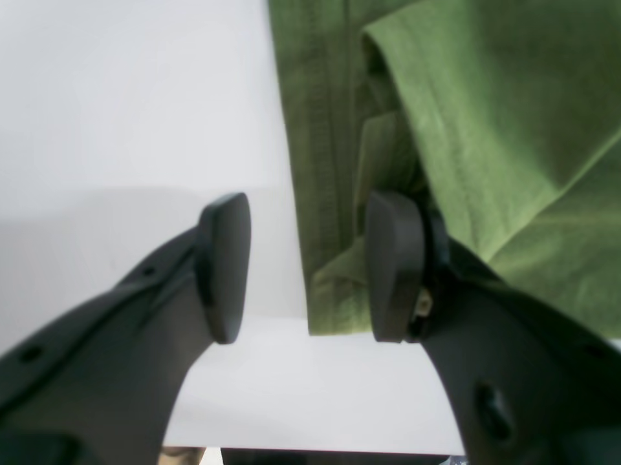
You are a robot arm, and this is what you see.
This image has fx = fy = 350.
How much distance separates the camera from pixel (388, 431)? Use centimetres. Roughly 16.0 cm
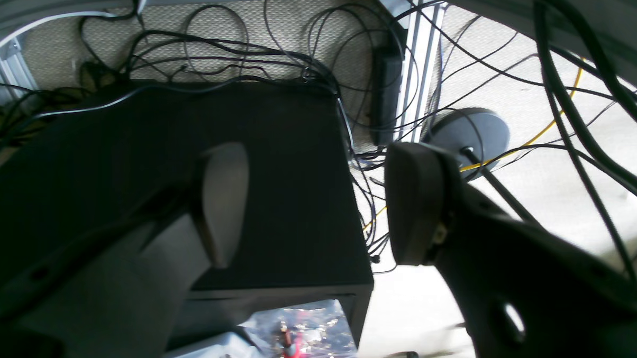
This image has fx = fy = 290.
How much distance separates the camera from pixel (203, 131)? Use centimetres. Roughly 44.4 cm
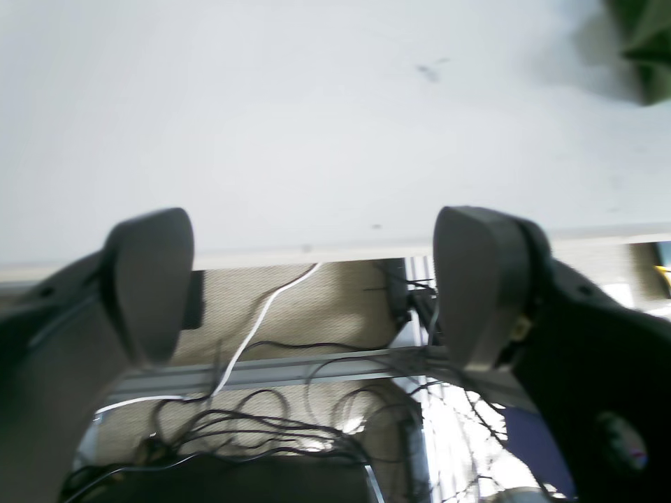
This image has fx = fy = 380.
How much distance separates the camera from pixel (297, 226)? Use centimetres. Roughly 19.6 cm
